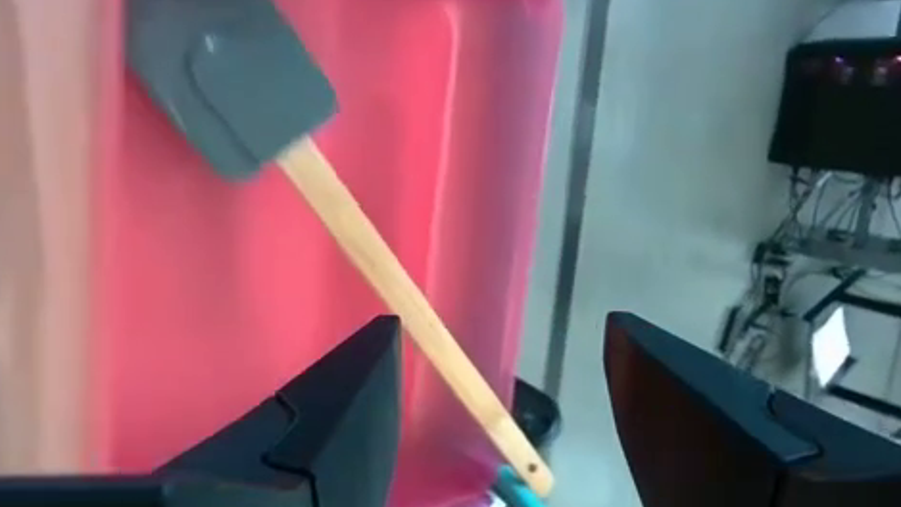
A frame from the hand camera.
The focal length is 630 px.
If you cut the photo in half but wanted to keep the wooden handle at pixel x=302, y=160, which half would you keep, left or right?
Answer: left
Would a gripper nudging the wooden handle straight to the image's closest side edge push it right or left?
Answer: left
